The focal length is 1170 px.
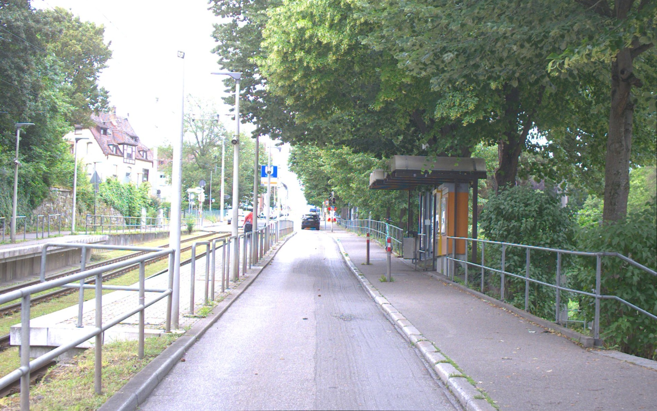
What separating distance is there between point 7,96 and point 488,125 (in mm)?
27352

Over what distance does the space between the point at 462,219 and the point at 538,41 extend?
13.9 m

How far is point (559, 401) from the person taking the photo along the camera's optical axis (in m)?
8.28

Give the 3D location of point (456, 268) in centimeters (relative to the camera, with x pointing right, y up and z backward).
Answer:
(285, -146, -2568)

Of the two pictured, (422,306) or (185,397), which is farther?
(422,306)

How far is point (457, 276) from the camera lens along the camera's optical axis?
25.7 m

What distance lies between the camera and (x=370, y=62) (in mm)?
25857

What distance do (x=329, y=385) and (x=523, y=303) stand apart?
1106 centimetres

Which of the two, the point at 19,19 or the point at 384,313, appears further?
the point at 19,19

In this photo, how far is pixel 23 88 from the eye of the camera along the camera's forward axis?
44656 mm

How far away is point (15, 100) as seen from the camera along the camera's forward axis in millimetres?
44736

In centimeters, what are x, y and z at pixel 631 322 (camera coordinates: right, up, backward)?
(344, -135, -1322)

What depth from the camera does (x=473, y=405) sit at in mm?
8380

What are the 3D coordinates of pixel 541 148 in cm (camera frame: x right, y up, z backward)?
(418, 102, -2274)

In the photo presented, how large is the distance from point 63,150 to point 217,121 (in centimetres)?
1673

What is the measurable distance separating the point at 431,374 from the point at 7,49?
37.0 m

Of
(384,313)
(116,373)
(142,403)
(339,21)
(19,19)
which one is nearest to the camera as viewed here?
(142,403)

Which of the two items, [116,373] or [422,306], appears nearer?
[116,373]

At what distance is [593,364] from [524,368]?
0.96 metres

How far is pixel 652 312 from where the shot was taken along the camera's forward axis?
12.9 m

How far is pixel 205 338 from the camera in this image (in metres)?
12.7

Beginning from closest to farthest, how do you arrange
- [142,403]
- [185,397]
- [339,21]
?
[142,403] < [185,397] < [339,21]

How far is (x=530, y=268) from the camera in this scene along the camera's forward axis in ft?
66.4
